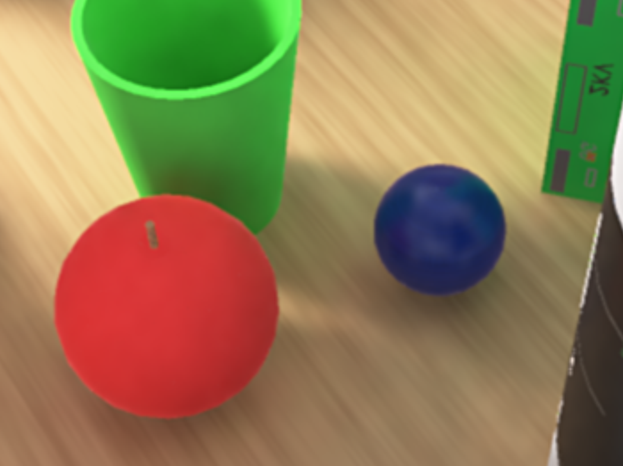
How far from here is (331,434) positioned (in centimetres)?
44.8

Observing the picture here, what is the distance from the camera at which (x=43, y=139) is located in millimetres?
526

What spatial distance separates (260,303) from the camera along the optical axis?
424mm

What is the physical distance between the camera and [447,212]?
447mm

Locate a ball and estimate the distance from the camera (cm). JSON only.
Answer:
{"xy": [440, 230], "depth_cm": 44.6}

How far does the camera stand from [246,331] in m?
0.419

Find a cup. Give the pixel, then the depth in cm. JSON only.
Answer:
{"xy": [191, 43], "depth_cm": 48.6}

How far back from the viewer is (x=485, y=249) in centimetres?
45.2

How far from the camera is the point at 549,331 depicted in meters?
0.468

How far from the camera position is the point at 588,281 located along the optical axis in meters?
0.342
